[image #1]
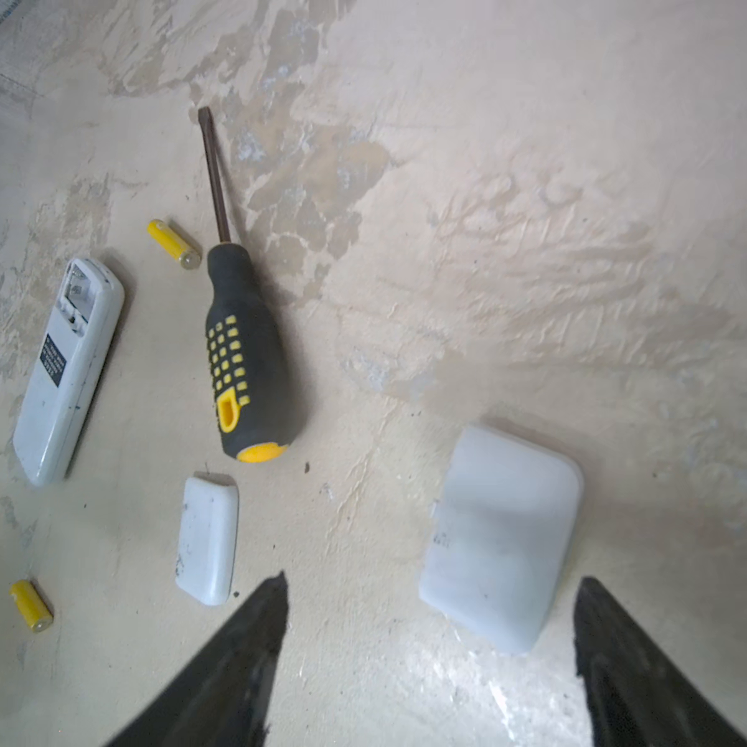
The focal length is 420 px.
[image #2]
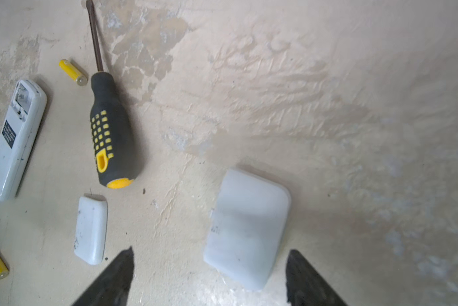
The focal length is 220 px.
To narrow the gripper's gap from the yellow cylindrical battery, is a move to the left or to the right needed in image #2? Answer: left
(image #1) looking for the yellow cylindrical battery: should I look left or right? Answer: left
